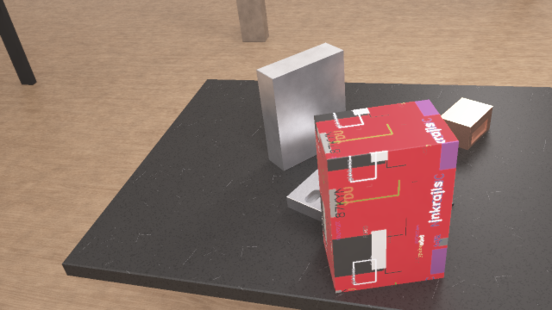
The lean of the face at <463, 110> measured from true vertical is 90°.
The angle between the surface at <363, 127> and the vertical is 90°.
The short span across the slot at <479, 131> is 1.0 inches.
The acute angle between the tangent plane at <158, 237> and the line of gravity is 90°.
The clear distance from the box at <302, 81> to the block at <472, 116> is 6.7 inches.
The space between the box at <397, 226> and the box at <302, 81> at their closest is 7.9 inches.
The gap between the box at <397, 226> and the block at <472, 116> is 9.2 inches.
